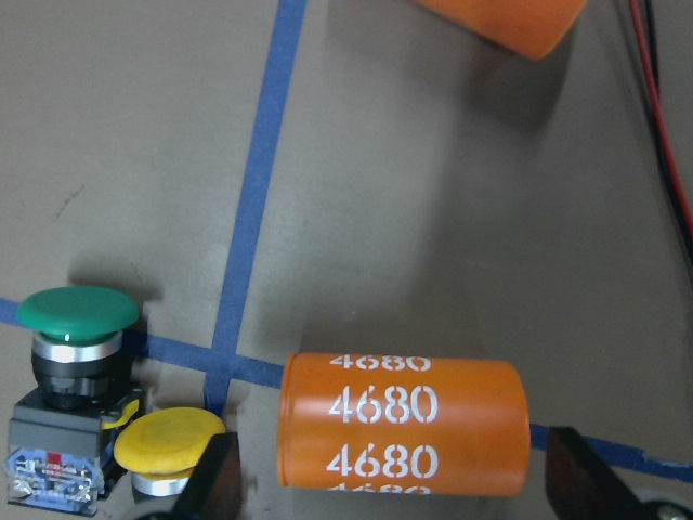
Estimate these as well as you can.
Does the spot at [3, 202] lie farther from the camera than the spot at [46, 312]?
yes
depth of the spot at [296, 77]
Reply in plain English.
The camera sees the spot at [296, 77] at a depth of 18.8 cm.
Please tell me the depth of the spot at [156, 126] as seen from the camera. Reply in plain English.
Seen from the camera, the spot at [156, 126] lies at a depth of 19.1 cm.
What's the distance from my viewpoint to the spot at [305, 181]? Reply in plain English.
Measured from the camera, the spot at [305, 181] is 19.3 cm away.
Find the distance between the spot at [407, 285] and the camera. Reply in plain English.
In this image, the depth of the spot at [407, 285] is roughly 19.8 cm.
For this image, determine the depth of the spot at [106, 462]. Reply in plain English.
Looking through the camera, the spot at [106, 462] is about 18.5 cm away.
